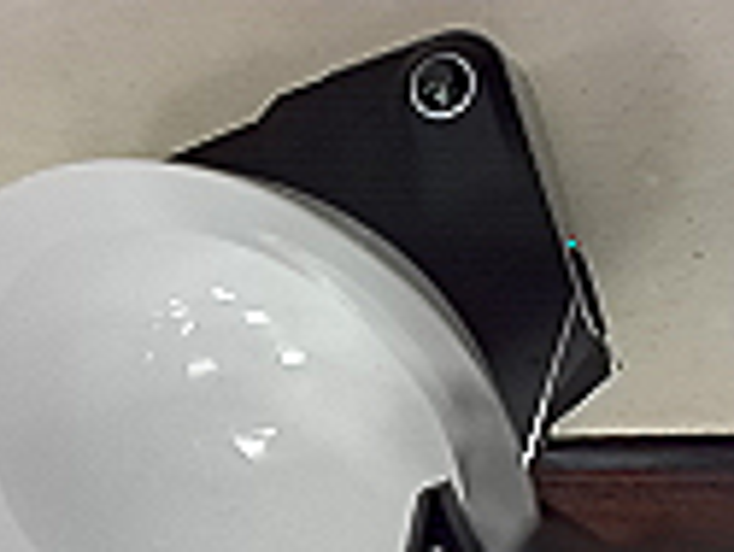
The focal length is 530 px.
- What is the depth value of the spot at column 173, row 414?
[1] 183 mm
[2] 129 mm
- 1
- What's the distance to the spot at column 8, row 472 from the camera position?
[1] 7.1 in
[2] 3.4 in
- 1
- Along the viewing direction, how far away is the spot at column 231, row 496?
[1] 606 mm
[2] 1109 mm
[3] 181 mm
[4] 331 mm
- 3
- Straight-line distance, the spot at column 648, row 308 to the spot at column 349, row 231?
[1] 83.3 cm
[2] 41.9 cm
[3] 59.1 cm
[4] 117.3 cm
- 3
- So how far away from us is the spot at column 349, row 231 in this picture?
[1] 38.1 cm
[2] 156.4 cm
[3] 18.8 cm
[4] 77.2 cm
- 3
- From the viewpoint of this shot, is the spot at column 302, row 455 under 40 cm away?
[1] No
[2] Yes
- 2
